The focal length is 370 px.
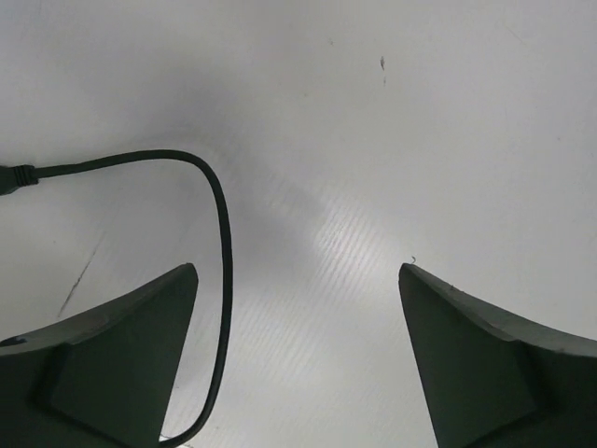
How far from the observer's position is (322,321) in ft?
0.778

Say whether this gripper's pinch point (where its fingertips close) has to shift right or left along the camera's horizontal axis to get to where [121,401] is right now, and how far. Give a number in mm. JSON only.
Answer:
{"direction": "left", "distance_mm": 39}

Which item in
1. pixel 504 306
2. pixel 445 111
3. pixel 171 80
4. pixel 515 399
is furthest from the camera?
pixel 504 306

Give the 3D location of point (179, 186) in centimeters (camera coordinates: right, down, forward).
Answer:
(-6.2, -2.7, 21.0)

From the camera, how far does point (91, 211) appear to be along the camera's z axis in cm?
20.7

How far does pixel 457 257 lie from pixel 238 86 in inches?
7.09

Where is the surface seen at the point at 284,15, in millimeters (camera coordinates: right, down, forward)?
(0, -125, 204)

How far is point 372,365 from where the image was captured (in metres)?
0.248

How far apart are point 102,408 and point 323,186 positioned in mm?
169

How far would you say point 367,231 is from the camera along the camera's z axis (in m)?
0.231

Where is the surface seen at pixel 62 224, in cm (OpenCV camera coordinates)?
(-12.7, -0.5, 20.6)

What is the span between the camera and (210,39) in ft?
0.660

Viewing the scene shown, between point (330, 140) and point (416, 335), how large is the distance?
0.433 feet

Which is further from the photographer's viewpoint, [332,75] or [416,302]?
[332,75]

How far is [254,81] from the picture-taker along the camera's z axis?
208 mm

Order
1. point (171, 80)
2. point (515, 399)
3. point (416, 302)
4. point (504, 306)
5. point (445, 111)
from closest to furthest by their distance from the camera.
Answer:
point (515, 399) → point (416, 302) → point (171, 80) → point (445, 111) → point (504, 306)

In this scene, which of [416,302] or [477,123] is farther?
[477,123]

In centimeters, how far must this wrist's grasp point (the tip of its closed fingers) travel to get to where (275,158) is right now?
9.1

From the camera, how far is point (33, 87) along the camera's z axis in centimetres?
19.3

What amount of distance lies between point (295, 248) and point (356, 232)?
0.134ft

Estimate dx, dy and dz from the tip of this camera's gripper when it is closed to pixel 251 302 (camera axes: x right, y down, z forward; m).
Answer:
(-0.021, 0.027, 0.079)

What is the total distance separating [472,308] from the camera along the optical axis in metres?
0.091

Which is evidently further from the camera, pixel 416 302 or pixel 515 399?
pixel 416 302

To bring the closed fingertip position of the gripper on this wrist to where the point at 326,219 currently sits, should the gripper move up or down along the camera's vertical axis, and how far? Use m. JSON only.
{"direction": "up", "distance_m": 0.025}

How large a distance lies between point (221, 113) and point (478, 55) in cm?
16.7

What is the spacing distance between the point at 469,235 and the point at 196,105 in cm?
19.5

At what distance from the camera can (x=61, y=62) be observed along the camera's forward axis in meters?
0.193
